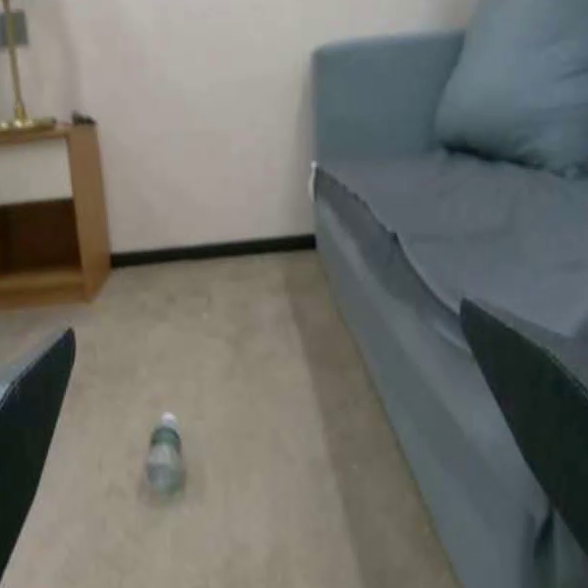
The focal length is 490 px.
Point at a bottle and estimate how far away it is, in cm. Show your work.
Pixel: (164, 456)
Endpoints: (165, 414), (165, 495)
Apparent size = 495 - 414 = 81 px
Actual size ≈ 14.3 cm
Distance = focal length * actual size / apparent size = 490 * 14.3 / 81 = 86.5 cm
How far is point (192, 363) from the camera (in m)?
1.206
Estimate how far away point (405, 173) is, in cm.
116.9
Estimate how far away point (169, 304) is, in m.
1.561
